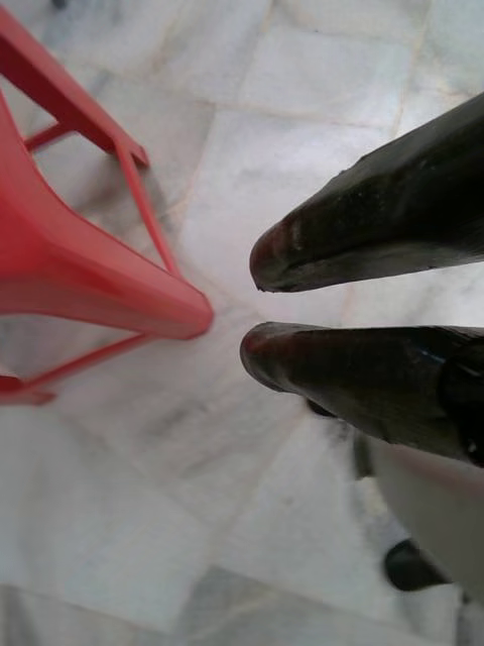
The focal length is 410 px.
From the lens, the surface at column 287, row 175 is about 25.9 inches away.
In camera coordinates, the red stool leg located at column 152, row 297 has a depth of 16.3 inches.
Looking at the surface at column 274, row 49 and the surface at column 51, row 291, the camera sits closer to the surface at column 51, row 291.
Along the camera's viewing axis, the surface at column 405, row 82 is 25.8 inches out.
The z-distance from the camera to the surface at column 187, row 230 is 26.0 inches.
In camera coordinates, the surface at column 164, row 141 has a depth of 26.6 inches.
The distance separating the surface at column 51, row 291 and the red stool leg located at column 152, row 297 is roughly 5.7 inches.
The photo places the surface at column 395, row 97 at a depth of 25.7 inches.
